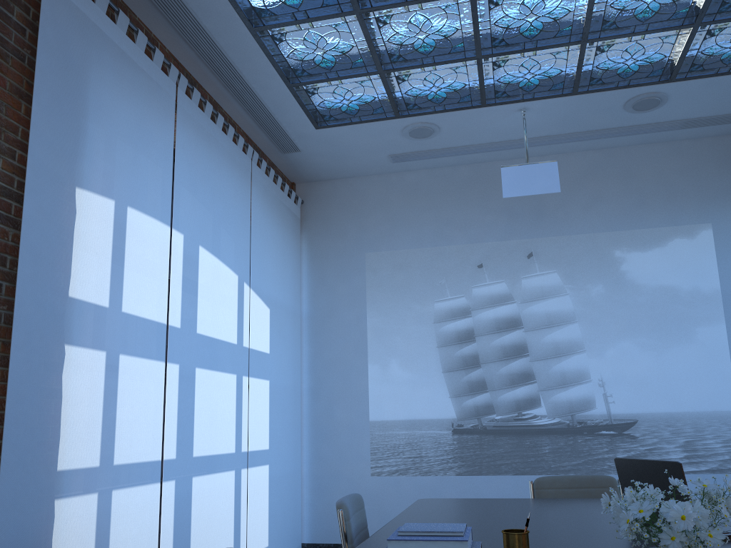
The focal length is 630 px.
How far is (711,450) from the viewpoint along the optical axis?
5786mm

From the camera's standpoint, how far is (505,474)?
6.15 metres

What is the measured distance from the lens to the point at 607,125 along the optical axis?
6.01 meters

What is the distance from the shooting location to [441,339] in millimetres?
6542

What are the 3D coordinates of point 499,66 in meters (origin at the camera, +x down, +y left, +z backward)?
(-1.84, -1.06, -5.01)

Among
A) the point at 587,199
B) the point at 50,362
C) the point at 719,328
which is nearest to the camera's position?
the point at 50,362

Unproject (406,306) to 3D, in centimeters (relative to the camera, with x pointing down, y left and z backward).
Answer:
(8, -43, -669)

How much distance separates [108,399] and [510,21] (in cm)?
363

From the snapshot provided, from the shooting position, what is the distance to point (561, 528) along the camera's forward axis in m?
2.62

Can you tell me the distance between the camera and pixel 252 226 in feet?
18.7

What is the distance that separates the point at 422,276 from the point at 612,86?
2.54 m

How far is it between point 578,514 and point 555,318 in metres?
3.52

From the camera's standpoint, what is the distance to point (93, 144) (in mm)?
3539

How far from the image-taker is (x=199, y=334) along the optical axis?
460 centimetres

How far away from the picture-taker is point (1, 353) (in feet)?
9.51

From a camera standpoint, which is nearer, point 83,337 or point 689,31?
point 83,337

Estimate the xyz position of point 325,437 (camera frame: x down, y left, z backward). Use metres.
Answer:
(1.44, 0.41, -6.62)

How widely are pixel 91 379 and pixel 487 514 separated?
2.17m

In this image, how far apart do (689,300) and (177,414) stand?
4803 mm

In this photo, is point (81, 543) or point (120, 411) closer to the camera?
point (81, 543)

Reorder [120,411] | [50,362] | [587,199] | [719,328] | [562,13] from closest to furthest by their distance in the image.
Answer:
[50,362] < [120,411] < [562,13] < [719,328] < [587,199]

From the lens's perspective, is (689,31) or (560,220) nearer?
(689,31)

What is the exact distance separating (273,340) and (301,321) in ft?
3.07
